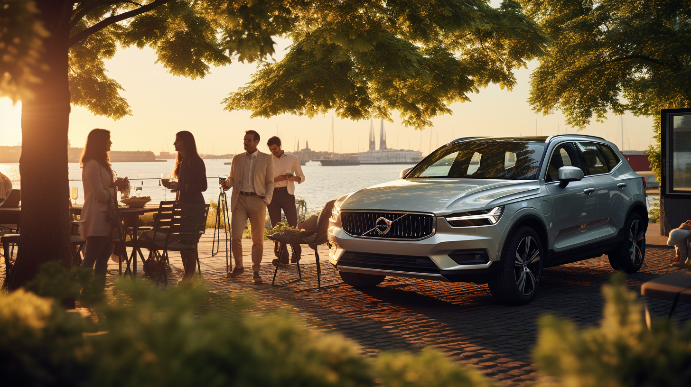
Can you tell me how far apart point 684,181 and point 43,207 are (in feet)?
41.4

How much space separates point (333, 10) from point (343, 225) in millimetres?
2601

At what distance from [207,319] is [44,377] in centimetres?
35

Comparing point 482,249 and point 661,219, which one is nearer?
point 482,249

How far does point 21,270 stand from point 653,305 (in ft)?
21.9

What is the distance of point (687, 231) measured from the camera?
8.77m

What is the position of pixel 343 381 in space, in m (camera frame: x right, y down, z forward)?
(0.00, 0.42, 1.35)

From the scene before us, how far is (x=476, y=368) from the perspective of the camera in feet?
14.7

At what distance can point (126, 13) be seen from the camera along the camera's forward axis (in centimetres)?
686

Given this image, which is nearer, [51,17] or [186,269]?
[51,17]

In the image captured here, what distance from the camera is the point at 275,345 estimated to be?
4.52ft

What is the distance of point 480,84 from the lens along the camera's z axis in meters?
16.5

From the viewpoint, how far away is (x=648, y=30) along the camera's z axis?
2295 centimetres

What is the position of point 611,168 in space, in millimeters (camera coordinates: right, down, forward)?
(3954, -370, 8930)

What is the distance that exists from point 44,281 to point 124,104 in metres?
14.5

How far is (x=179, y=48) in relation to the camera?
11.0m

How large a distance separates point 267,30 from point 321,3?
1961 mm

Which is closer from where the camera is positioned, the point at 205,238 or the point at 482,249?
the point at 482,249

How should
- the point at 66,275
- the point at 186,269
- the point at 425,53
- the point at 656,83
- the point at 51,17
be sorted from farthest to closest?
the point at 656,83
the point at 425,53
the point at 186,269
the point at 51,17
the point at 66,275

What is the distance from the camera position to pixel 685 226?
8.90 metres

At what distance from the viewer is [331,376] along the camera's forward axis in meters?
1.33

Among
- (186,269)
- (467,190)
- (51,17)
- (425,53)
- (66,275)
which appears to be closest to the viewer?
(66,275)

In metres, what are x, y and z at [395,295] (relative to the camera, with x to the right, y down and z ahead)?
(0.63, 1.30, 7.63)
